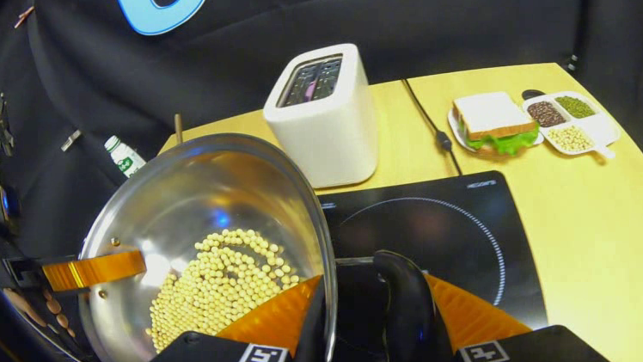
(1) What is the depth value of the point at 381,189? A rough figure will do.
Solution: The distance between the lens and the point at 381,189 is 0.35 metres.
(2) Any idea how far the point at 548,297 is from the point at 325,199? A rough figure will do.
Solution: The vector from the point at 548,297 to the point at 325,199 has a length of 0.32 metres.
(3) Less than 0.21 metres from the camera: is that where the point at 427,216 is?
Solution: nope
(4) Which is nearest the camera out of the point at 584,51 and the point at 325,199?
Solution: Measured from the camera, the closer of the point at 584,51 and the point at 325,199 is the point at 325,199.
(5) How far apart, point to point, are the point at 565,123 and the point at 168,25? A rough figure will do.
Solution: The vector from the point at 565,123 to the point at 168,25 has a length of 0.97 metres.
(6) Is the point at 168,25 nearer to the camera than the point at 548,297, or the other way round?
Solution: Depth-wise, of the point at 548,297 and the point at 168,25, the nearer is the point at 548,297.
